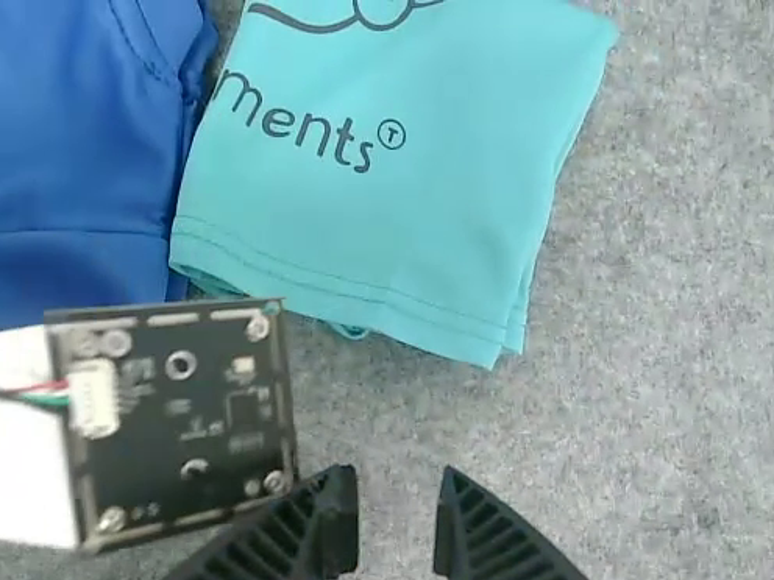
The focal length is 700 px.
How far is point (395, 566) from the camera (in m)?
0.287
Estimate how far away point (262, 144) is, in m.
0.252
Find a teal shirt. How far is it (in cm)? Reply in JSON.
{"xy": [384, 141], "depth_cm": 26.9}
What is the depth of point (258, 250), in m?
0.246
